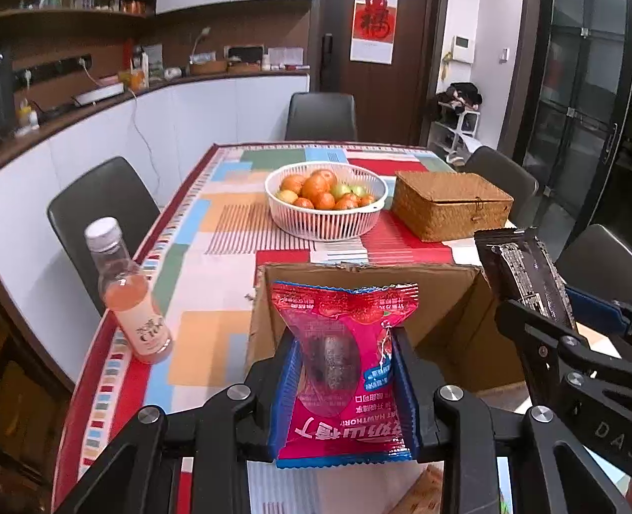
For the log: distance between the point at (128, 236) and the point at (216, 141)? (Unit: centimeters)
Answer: 129.5 centimeters
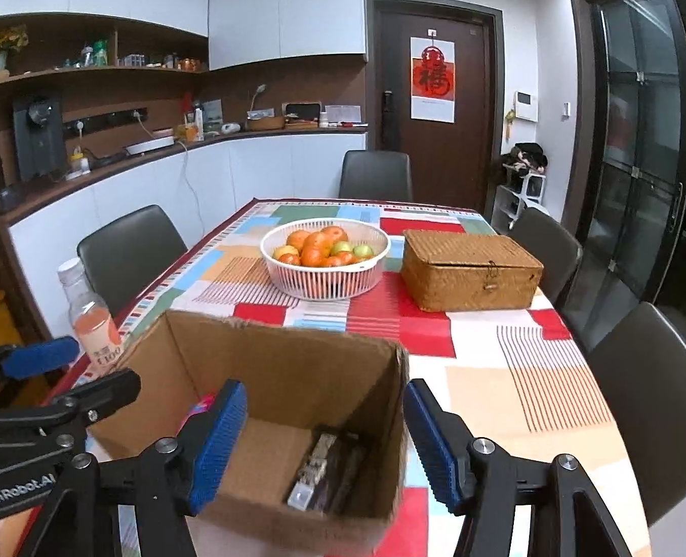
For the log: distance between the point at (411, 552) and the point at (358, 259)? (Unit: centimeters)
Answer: 49.8 centimeters
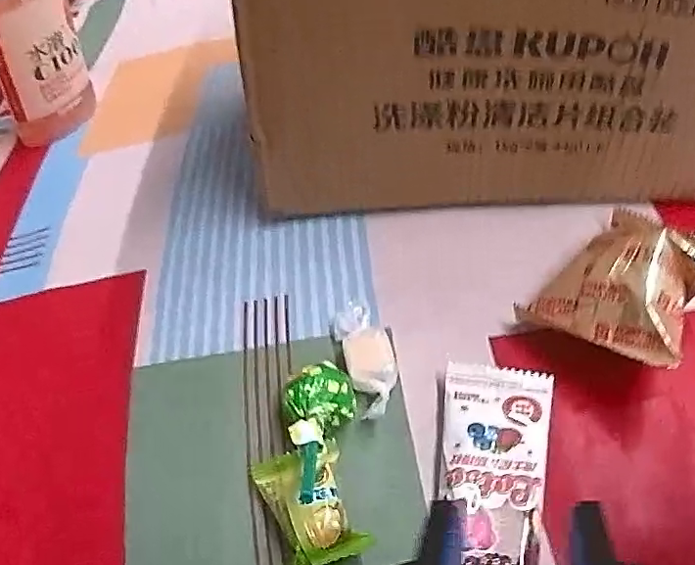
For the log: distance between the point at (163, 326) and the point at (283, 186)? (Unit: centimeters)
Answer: 8.0 centimeters
